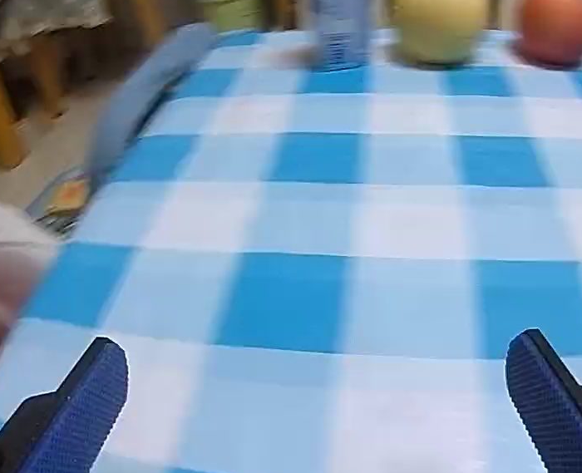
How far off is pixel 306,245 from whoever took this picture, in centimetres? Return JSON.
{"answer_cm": 25.2}
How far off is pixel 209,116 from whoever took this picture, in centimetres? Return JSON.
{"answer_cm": 36.9}
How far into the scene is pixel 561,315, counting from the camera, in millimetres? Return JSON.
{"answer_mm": 199}
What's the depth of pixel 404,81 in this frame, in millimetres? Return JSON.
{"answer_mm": 379}
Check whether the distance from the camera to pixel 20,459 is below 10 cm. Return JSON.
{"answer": true}
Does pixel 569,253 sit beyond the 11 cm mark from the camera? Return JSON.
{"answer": true}
